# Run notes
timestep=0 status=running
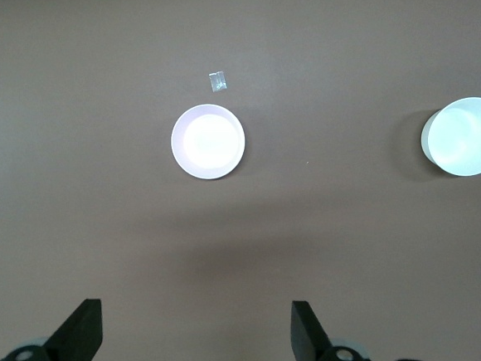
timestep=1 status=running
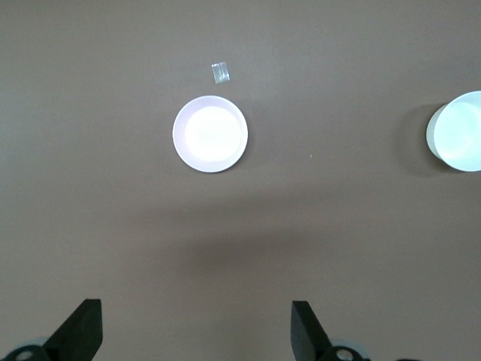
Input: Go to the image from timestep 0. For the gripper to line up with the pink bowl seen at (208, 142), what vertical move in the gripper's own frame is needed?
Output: 10.1 centimetres up in the tool frame.
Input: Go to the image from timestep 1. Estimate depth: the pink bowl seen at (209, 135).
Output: About 54.3 centimetres from the camera.
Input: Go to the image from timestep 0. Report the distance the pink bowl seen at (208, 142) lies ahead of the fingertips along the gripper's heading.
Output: Roughly 39.8 centimetres.
